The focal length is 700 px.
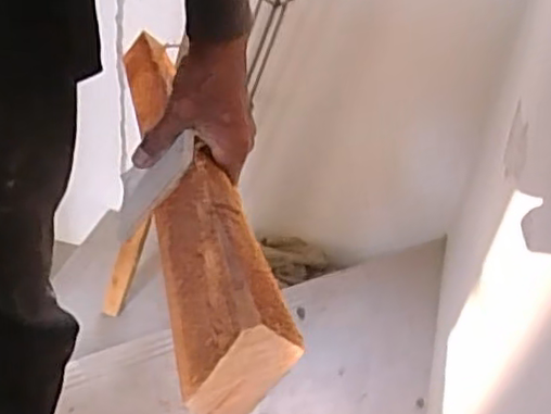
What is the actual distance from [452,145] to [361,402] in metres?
0.572

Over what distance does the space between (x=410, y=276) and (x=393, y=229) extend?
113mm

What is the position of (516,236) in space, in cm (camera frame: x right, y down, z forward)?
(29.3, 3.6, 84.1)

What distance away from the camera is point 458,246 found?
1475 millimetres

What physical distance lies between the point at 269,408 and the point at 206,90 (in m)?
0.847

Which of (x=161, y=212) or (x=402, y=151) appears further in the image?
(x=402, y=151)

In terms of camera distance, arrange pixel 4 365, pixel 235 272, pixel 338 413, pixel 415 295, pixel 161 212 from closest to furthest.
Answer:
1. pixel 235 272
2. pixel 161 212
3. pixel 4 365
4. pixel 338 413
5. pixel 415 295

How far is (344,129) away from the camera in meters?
1.573

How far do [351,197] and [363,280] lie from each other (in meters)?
0.195

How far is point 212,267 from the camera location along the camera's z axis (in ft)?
1.284

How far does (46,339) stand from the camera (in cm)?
72.5

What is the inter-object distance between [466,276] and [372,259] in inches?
9.05

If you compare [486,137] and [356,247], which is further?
[356,247]

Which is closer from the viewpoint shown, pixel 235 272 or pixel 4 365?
pixel 235 272

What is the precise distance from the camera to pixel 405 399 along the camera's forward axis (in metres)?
1.317

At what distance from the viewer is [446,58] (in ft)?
4.604

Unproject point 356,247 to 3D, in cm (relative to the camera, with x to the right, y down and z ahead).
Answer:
(18.3, 9.1, 157.8)

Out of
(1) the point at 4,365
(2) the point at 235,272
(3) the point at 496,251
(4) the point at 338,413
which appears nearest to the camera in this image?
(2) the point at 235,272

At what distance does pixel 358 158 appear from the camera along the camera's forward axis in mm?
1587

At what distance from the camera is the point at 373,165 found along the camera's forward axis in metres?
1.579

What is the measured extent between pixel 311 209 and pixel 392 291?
261mm

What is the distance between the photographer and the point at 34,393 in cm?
73.9

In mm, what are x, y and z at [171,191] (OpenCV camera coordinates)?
(-77, -11, 525)
